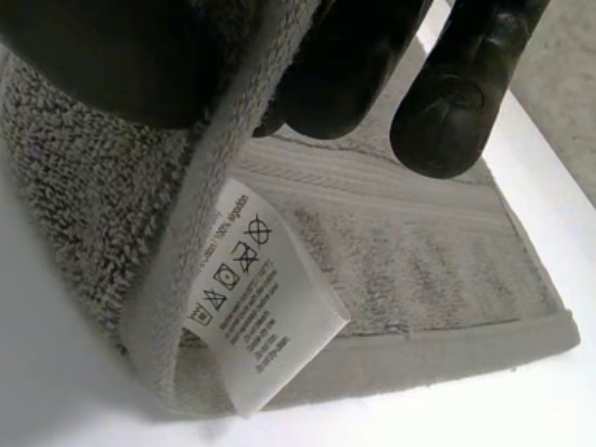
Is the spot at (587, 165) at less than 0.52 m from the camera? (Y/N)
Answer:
N.
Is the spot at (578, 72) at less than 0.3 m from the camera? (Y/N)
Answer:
N.
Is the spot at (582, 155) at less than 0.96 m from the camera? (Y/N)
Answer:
Y.
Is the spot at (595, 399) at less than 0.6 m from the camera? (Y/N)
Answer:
Y.
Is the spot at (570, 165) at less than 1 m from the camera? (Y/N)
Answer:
Y.
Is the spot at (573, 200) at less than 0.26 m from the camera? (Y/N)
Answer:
N.
